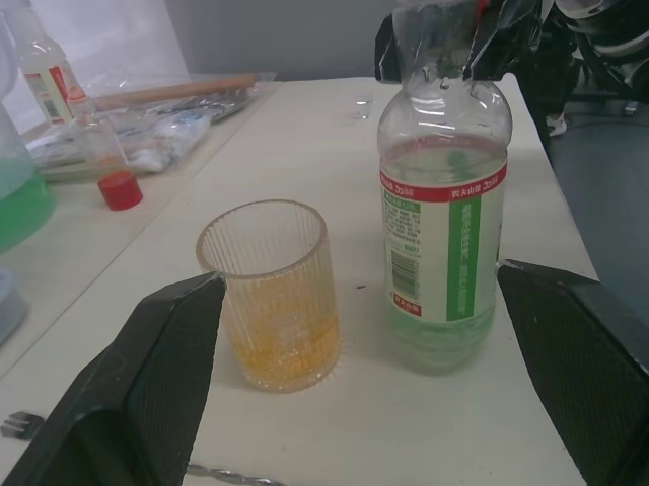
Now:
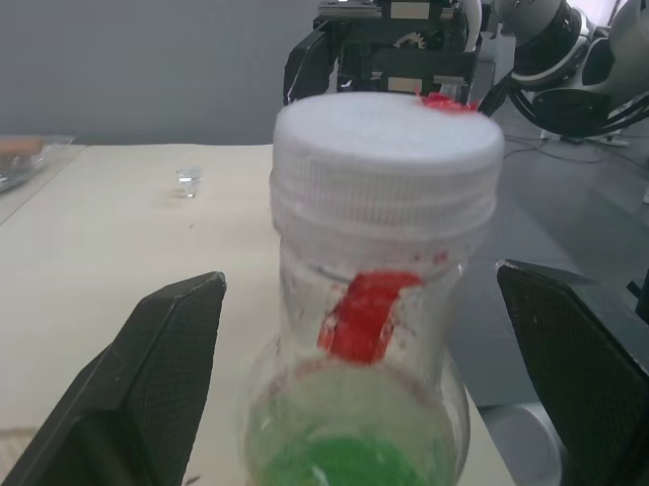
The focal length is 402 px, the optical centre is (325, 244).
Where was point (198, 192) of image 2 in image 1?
[370, 115]
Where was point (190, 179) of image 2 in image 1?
[364, 103]
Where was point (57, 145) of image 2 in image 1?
[262, 81]
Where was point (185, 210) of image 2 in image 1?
[359, 127]
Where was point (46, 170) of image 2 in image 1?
[257, 100]
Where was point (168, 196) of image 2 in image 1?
[347, 117]
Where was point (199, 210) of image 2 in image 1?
[371, 127]
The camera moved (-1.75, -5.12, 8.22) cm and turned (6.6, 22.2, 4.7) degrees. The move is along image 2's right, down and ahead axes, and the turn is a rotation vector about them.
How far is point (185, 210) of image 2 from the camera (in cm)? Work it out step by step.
In image 1: (359, 127)
Lens distortion: small
Corrected for the turn = (359, 127) rotated by (-6.6, -22.2, -4.7) degrees = (192, 176)
Disparity in y = 176 - 210 = -34 px
Pixels from centre = 176 - 244 = -68 px
Depth = (focal length × move down - pixels from centre × move ahead) / disparity = (402 × (-5.12) - (-68) × 8.22) / (-34) = (-2058.24 - (-558.96)) / (-34) = -1499.28 / (-34) = 44.1 cm
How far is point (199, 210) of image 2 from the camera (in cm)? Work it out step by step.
In image 1: (371, 127)
Lens distortion: small
Corrected for the turn = (371, 127) rotated by (-6.6, -22.2, -4.7) degrees = (205, 176)
Disparity in y = 176 - 210 = -34 px
Pixels from centre = 176 - 244 = -68 px
Depth = (focal length × move down - pixels from centre × move ahead) / disparity = (402 × (-5.12) - (-68) × 8.22) / (-34) = (-2058.24 - (-558.96)) / (-34) = -1499.28 / (-34) = 44.1 cm
